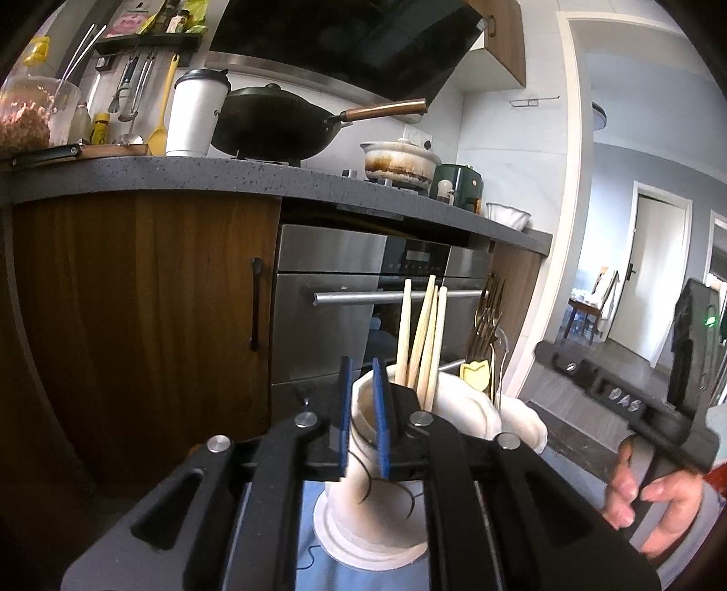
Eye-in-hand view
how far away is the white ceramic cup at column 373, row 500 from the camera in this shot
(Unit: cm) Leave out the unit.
11.2

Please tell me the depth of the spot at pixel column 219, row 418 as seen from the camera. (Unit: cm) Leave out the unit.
43.8

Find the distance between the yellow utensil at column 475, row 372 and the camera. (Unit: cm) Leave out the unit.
20.0

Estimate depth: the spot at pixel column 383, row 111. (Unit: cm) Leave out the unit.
45.6

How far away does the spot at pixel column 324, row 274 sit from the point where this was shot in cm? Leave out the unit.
46.6

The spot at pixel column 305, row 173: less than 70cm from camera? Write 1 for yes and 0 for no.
1

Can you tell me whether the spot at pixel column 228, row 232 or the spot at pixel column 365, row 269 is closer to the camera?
spot at pixel column 228, row 232

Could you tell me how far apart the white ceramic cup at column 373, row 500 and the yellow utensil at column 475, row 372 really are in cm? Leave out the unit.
12.9

